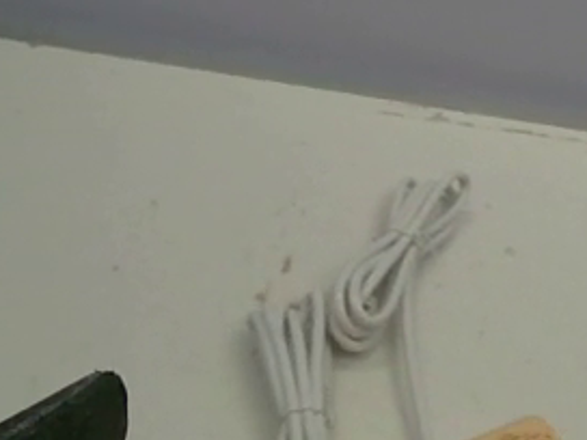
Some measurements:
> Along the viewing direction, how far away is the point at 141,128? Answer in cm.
Approx. 64 cm
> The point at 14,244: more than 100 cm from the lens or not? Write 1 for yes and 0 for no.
0
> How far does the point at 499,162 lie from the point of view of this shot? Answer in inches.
Approx. 26 in
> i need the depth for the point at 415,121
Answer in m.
Approx. 0.69 m
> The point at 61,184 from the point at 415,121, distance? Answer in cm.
Approx. 28 cm
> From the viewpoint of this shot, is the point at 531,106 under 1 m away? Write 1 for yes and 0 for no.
1
